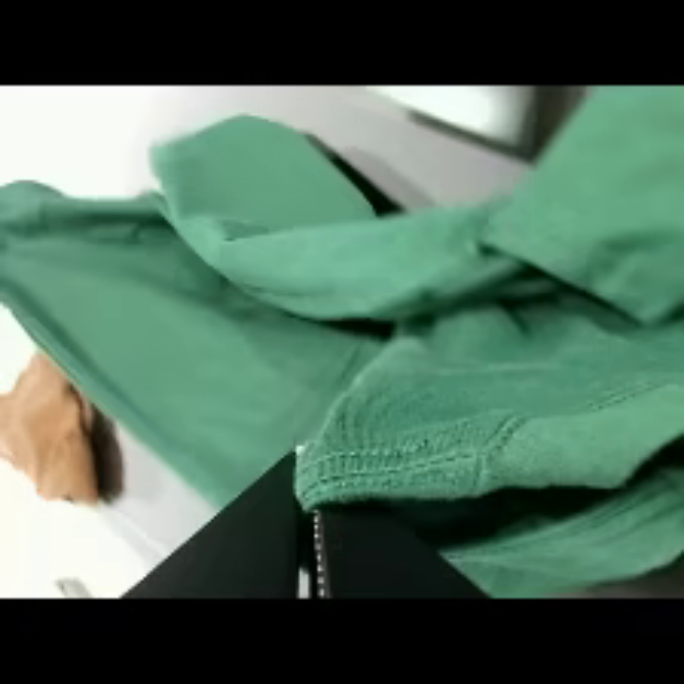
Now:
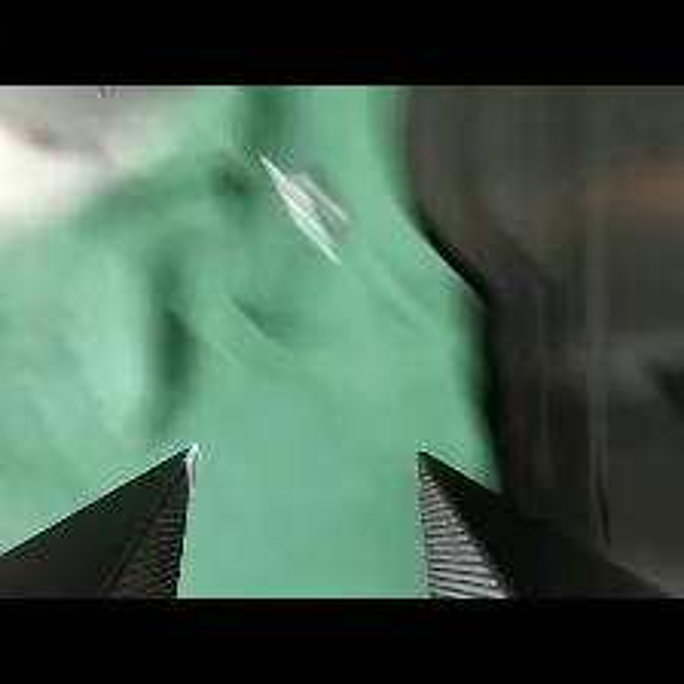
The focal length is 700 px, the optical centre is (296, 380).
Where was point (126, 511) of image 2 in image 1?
on the gripper
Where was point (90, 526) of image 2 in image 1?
on the gripper
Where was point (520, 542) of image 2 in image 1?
on the gripper
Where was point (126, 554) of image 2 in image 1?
on the gripper
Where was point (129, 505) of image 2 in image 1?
on the gripper
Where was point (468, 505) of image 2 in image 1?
on the gripper
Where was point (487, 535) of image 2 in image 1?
on the gripper
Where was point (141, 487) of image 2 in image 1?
on the gripper
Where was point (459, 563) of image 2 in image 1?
on the gripper
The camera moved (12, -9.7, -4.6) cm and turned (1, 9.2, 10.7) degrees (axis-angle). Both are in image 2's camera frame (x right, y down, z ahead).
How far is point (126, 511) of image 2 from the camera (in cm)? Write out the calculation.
In image 1: it moves with the camera, so can't triangulate
Depth by eye ≈ 12.9 cm
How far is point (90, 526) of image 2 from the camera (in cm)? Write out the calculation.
In image 1: it moves with the camera, so can't triangulate
Depth by eye ≈ 12.1 cm
